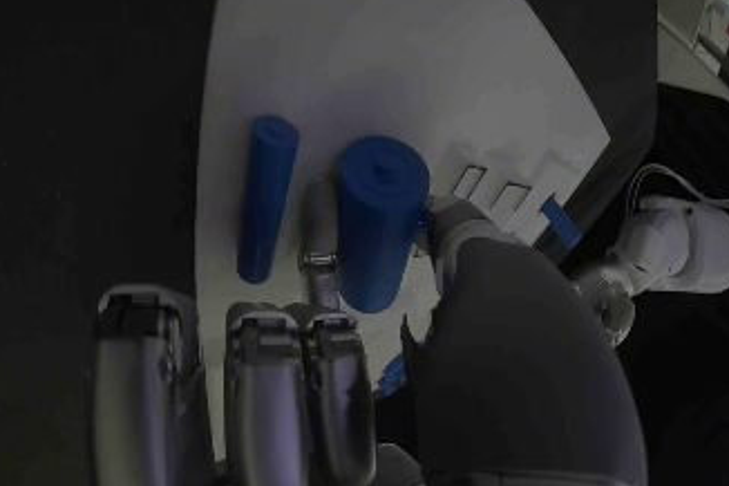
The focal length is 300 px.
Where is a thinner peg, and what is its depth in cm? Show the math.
Position in the image: (267, 200)
Endpoints: (250, 283), (278, 117)
Size in the image = √((278 − 250)² + (283 − 117)²) = 168 px
Actual size ≈ 4.9 cm
Depth = focal length × actual size ÷ size in the image = 300 × 4.9 ÷ 168 = 8.8 cm
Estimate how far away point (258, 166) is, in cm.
7.9
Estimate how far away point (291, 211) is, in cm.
10.8
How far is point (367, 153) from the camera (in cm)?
9.9
